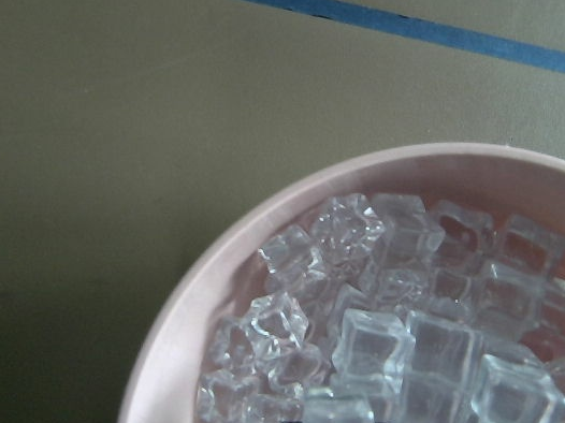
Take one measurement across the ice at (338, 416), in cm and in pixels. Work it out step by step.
Physical size ≈ 2.1 cm
Opposite edges: (303, 416), (373, 416)
Apparent size = 373 - 303 = 70 px
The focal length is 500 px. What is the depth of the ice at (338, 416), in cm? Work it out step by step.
Distance = focal length * physical size / apparent size = 500 * 2.1 / 70 = 15.0 cm
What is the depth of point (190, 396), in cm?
19.3
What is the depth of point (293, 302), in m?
0.192
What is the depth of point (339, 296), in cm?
19.0
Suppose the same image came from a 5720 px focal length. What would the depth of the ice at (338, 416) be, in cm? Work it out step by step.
Distance = focal length * physical size / apparent size = 5720 * 2.1 / 70 = 171.6 cm
